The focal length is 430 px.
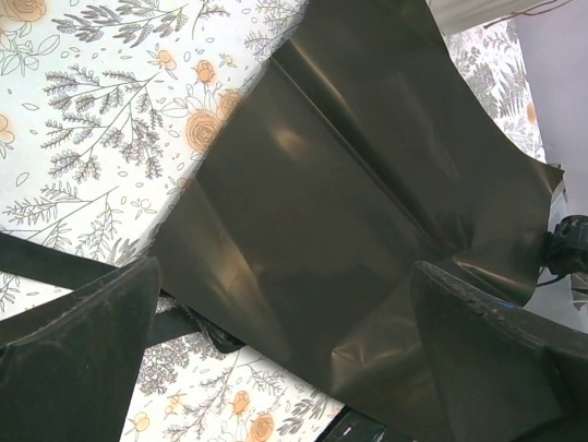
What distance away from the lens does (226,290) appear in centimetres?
37.3

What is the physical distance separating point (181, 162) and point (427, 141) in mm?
369

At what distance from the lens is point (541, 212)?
0.732m

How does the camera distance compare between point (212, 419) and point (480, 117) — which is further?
point (480, 117)

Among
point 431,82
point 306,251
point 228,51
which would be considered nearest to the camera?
point 228,51

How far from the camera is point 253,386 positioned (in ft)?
1.332

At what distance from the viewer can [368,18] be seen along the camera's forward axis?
0.520 m

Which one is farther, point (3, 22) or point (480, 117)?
point (480, 117)

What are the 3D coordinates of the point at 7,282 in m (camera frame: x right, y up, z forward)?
(-0.191, -0.041, 0.280)

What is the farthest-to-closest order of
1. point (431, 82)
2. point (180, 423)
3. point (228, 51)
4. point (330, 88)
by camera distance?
point (431, 82), point (330, 88), point (228, 51), point (180, 423)

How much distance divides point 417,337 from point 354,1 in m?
0.422

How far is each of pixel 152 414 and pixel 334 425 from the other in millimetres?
219

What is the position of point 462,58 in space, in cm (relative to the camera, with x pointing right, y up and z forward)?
(26.6, 25.7, 67.6)

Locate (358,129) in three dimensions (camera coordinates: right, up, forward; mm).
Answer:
(75, 107, 502)

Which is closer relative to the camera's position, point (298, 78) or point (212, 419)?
point (212, 419)

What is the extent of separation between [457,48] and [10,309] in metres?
0.677

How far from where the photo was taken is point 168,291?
33.2 cm

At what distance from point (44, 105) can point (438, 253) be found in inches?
20.16

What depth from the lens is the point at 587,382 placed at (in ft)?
0.206

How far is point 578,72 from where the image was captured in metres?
0.811

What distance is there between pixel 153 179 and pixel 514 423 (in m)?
0.316

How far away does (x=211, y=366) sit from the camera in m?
0.377

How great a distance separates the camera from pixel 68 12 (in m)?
0.308
